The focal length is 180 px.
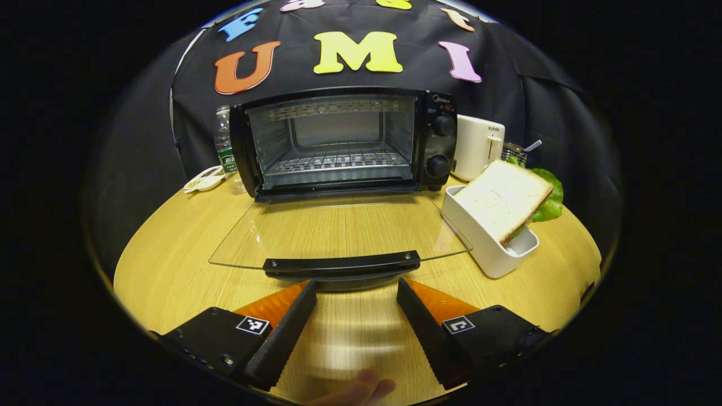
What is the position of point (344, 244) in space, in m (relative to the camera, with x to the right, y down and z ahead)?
(-0.017, 0.053, 0.216)

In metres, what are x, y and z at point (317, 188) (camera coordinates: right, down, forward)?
(-0.065, -0.034, 0.280)

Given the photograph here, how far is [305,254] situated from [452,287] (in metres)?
0.172

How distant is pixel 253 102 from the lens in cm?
18.3

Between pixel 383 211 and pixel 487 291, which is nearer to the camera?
pixel 487 291

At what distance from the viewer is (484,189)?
0.203 meters

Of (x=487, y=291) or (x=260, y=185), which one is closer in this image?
(x=487, y=291)

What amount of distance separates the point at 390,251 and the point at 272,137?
316 mm

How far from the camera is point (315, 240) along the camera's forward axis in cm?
22.3

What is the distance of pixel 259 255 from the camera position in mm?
200

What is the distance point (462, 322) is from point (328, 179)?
27.5 cm

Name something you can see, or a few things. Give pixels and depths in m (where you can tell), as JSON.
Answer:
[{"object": "desk", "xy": [169, 265]}, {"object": "glass door", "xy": [338, 228]}, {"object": "white tray", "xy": [480, 236], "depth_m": 0.159}, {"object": "oven door handle", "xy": [342, 264], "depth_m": 0.148}]

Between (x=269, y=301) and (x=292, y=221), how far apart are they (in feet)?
0.558

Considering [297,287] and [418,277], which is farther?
[418,277]

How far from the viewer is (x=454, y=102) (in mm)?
198

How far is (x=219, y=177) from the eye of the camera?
390mm

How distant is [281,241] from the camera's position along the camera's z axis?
0.222 m

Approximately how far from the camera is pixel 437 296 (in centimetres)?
10.6
